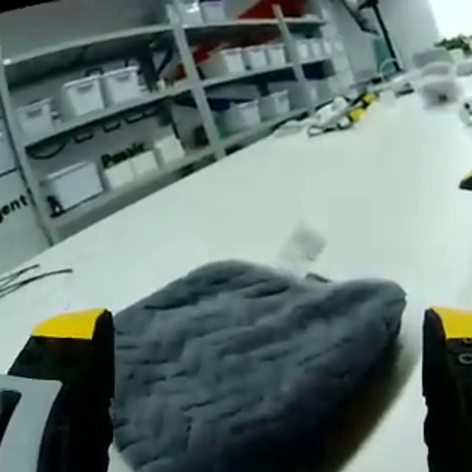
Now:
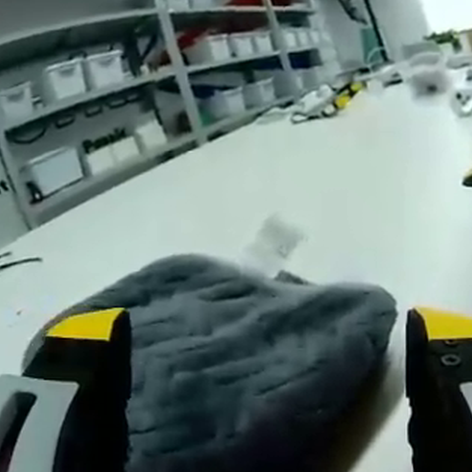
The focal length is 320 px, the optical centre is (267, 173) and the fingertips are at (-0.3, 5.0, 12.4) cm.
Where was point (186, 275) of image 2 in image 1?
[228, 277]
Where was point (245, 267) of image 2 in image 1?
[278, 270]
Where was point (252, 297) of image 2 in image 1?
[286, 294]
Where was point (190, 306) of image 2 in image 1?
[234, 303]
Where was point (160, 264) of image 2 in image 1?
[206, 269]
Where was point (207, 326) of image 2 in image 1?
[250, 318]
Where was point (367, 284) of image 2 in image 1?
[381, 279]
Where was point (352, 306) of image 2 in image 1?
[368, 296]
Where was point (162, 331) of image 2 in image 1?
[209, 324]
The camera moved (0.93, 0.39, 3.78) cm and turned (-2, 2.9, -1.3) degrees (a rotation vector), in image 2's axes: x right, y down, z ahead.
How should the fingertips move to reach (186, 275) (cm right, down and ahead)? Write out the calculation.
In image 1: (228, 277)
Lens distortion: too large to triangulate
Depth by eye ≈ 19.8 cm
Right of the camera ≈ -5.3 cm
Down from the camera ≈ 6.6 cm
From the fingertips = (right, down, depth) - fingertips = (-5.3, 6.6, 19.8) - (-0.3, 5.0, 12.4) = (-5.0, 1.6, 7.4) cm
Between the fingers? no
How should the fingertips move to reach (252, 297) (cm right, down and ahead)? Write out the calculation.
In image 1: (286, 294)
Lens distortion: small
Without the rotation = (286, 294) rotated by (2, -2.9, 1.3) degrees = (267, 281)
Shift in y = 281 - 297 = -16 px
Pixels from centre = 281 - 173 = 108 px
Depth = (focal length * move down - pixels from centre * move ahead) / shift = (320 * 0.39 - 108 * 3.78) / (-16) = (124.8 - 408.24) / (-16) = -283.44 / (-16) = 17.7 cm
Right of the camera ≈ -0.8 cm
Down from the camera ≈ 7.2 cm
From the fingertips = (right, down, depth) - fingertips = (-0.8, 7.2, 17.7) - (-0.3, 5.0, 12.4) = (-0.5, 2.2, 5.3) cm
Between the fingers? no
